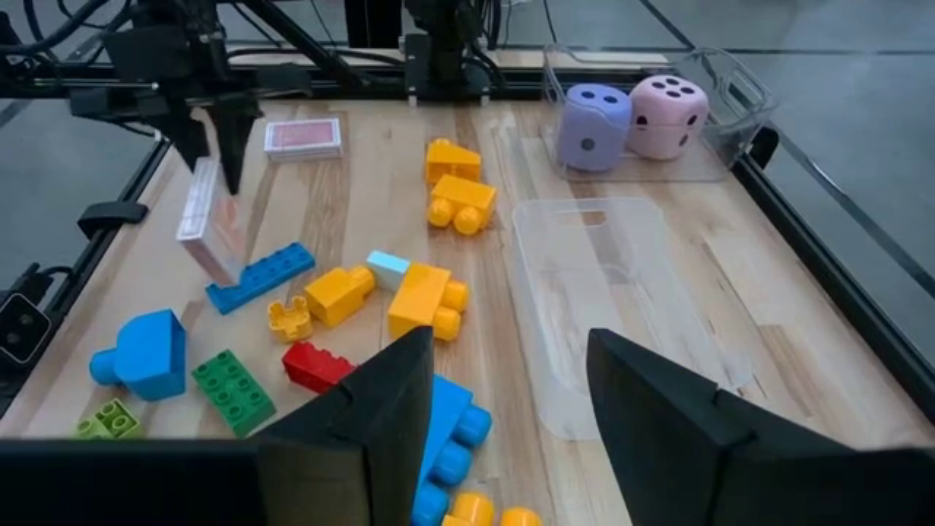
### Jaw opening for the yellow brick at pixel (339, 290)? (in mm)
43 millimetres.

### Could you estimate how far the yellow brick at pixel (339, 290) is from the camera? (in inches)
16 inches.

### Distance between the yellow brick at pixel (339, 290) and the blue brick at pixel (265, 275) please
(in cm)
9 centimetres.

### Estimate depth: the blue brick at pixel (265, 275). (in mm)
446 millimetres.

